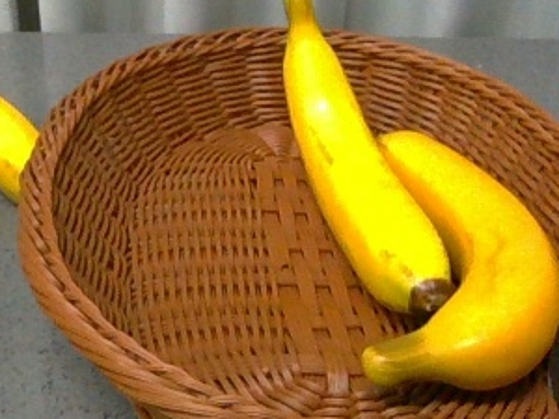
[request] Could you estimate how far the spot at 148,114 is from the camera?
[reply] About 42.0 cm
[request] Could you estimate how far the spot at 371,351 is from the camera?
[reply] About 26.9 cm
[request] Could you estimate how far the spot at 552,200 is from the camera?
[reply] About 35.9 cm
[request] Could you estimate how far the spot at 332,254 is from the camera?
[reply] About 36.3 cm
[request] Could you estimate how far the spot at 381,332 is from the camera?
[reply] About 32.3 cm
